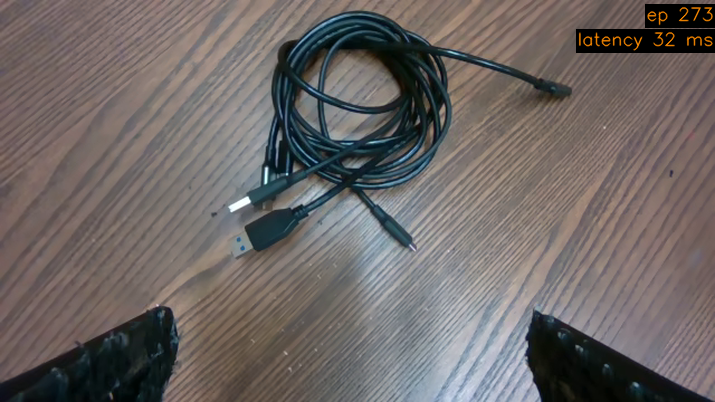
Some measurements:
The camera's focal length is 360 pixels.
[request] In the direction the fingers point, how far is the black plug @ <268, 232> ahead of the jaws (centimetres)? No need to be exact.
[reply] 11 centimetres
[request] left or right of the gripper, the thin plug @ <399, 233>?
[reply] Right
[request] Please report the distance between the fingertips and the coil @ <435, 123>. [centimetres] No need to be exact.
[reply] 17 centimetres
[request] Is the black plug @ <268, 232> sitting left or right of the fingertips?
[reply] Left
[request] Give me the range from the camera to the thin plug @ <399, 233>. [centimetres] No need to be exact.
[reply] 25 centimetres
